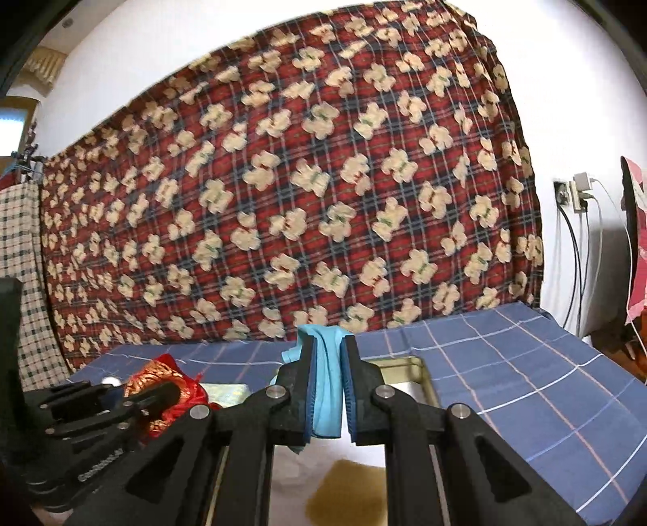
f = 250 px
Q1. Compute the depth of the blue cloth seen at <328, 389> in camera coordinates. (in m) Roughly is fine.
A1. 0.10 m

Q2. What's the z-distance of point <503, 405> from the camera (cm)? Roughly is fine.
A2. 22 cm

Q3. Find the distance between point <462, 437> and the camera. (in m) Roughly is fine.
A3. 0.05 m

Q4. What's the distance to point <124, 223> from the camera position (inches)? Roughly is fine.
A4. 19 in

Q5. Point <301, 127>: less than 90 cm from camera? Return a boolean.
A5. true

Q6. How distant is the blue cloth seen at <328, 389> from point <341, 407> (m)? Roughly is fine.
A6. 0.01 m

